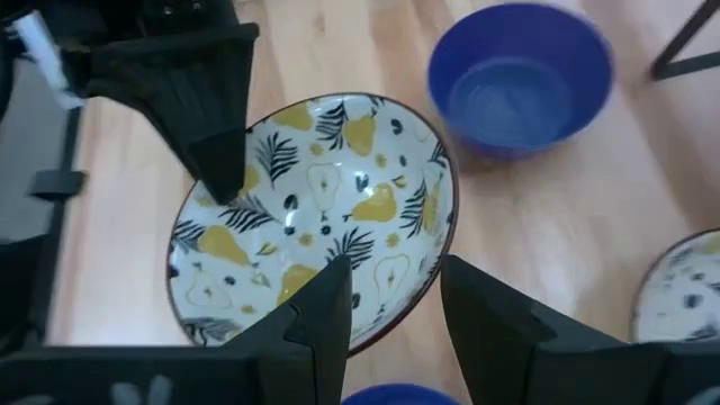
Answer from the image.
Question: Determine how far the end effector tips are from the blue bowl near column 521, row 68. Tell me briefly.
Answer: 243 millimetres from the fingertips.

